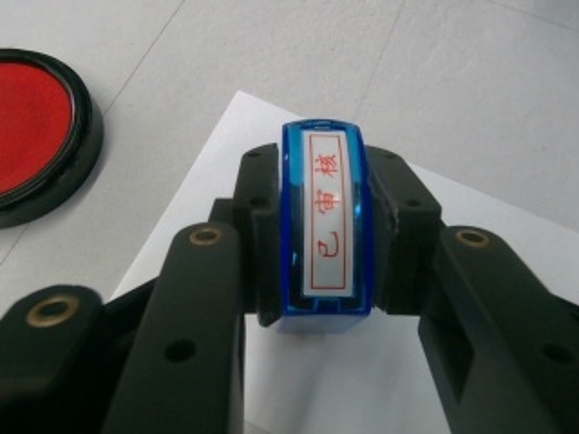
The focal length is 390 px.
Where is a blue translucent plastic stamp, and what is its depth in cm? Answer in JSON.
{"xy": [326, 250], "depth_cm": 9.0}
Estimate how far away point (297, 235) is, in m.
0.091
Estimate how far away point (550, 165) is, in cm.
15.2
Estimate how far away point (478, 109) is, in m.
0.160
